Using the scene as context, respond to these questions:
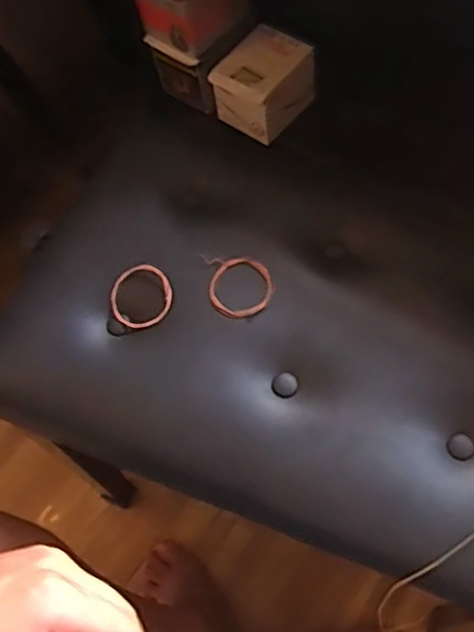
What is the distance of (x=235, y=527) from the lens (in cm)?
102.2

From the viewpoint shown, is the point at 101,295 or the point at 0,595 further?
the point at 101,295

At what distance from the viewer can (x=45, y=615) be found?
1.014ft

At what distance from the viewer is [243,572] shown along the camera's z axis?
0.99 m

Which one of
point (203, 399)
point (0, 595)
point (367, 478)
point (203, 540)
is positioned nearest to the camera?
point (0, 595)

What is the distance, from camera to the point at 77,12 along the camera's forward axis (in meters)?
1.23

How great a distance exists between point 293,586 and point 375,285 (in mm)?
571

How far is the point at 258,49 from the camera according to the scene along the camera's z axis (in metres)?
1.24

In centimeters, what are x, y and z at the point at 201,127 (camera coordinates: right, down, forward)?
(-6.9, -38.1, 134.2)

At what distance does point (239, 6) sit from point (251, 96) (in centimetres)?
16.1

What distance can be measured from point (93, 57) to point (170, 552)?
90.8 centimetres

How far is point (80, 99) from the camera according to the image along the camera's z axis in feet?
4.29

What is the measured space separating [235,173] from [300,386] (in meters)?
0.27

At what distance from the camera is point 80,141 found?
4.399 feet

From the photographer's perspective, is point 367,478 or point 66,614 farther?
point 367,478

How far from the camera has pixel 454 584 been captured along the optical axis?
482 millimetres

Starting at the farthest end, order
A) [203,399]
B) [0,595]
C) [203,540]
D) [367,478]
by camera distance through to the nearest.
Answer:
1. [203,540]
2. [203,399]
3. [367,478]
4. [0,595]

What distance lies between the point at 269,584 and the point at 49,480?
397mm

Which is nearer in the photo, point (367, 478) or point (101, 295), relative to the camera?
point (367, 478)

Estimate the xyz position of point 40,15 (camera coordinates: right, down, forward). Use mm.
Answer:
(-349, -538, 1203)

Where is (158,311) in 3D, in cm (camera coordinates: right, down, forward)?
(-6.8, -0.5, 59.6)

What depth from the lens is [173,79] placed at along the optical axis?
1.30 metres

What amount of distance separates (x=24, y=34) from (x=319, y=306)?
3.040ft
